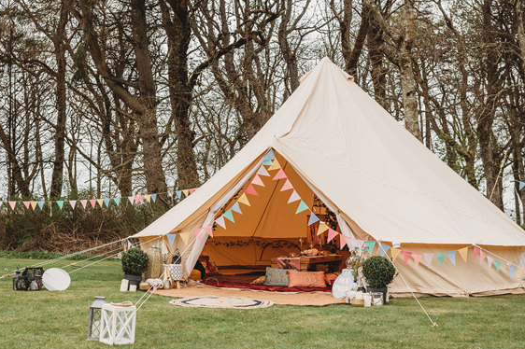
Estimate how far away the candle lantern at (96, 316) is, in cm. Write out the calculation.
Endpoints: (99, 296), (90, 340)
Physical size ≈ 34.9 cm
Size in pixels = √((99 − 90)² + (340 − 296)²) = 45 px
Focal length ≈ 620 px
Distance = focal length × physical size ÷ size in pixels = 620 × 34.9 ÷ 45 = 480.8 cm
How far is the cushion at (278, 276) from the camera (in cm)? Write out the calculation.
Endpoints: (265, 276), (288, 276)
Physical size ≈ 33.5 cm
Size in pixels = 288 − 265 = 23 px
Distance = focal length × physical size ÷ size in pixels = 620 × 33.5 ÷ 23 = 903.0 cm
